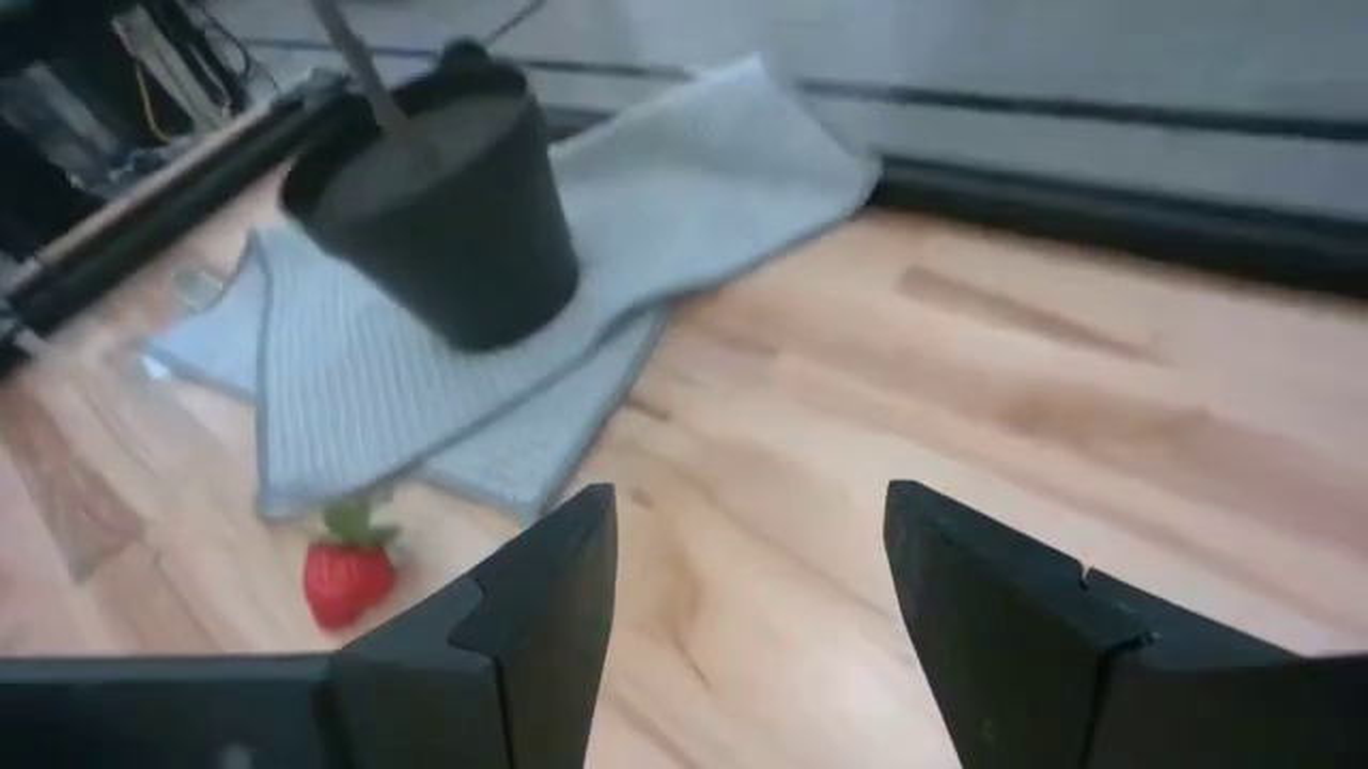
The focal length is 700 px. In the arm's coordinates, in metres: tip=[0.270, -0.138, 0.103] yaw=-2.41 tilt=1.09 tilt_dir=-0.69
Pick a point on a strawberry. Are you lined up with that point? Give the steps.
Strawberry: at (349, 567)
Where the gripper would land, going straight down: (835, 723)
Offset right in the image ≈ -0.168 m
Offset up in the image ≈ 0.060 m
Image right, in the arm's axes = (cos(yaw), sin(yaw)) = (cos(-2.41), sin(-2.41)) = (-0.744, -0.668)
Image up, in the arm's axes = (-sin(yaw), cos(yaw)) = (0.668, -0.744)
Move = offset right × image right + offset up × image up = -0.168 × (-0.744, -0.668) + 0.060 × (0.668, -0.744) = (0.165, 0.068) m
New position = tip + move = (0.270, -0.138) + (0.165, 0.068) = (0.435, -0.070) m
Length of the move = √(0.165² + 0.068²) = 0.178 m
Lined up (within 0.02 m)? 0.178 ≥ 0.02, so no
